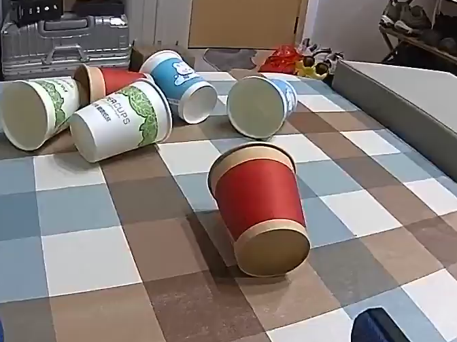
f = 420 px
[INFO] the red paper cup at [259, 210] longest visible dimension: 10.0 centimeters.
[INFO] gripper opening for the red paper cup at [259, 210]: 5.8 centimeters.
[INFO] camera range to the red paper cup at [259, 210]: 27.3 centimeters.
